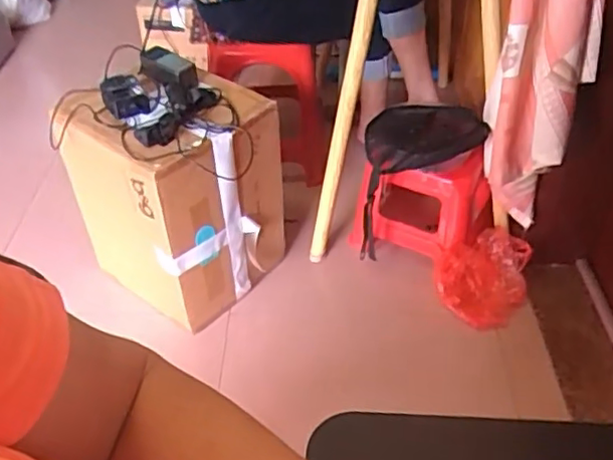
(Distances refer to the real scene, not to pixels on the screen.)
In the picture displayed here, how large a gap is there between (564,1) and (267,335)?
105.6 cm

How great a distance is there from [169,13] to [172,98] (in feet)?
3.062

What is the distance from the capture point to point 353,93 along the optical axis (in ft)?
4.745

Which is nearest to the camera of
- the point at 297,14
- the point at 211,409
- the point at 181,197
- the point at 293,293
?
the point at 211,409

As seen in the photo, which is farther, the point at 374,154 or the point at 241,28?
the point at 241,28

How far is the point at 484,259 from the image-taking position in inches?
57.78

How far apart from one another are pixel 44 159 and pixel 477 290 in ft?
6.036

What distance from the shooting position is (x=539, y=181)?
145.6cm

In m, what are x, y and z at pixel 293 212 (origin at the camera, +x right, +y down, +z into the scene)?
(-0.035, -0.049, 1.752)

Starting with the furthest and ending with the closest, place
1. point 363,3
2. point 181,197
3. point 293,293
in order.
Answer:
point 293,293
point 363,3
point 181,197

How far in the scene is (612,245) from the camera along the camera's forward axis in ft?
4.480

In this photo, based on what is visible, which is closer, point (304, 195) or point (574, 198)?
point (574, 198)

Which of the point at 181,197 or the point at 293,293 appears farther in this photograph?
the point at 293,293

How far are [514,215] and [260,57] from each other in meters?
0.741

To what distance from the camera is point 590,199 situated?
4.500 ft

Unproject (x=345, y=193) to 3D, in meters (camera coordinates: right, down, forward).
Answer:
(0.101, -0.096, 1.646)

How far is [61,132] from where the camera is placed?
1300 millimetres

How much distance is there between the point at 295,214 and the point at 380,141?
469mm

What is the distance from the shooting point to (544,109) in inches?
46.46

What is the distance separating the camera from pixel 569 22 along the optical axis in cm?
111.3

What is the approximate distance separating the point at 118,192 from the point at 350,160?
628 mm

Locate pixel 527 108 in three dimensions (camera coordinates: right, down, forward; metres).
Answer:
(0.426, -0.234, 1.218)

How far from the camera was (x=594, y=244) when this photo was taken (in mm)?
1393
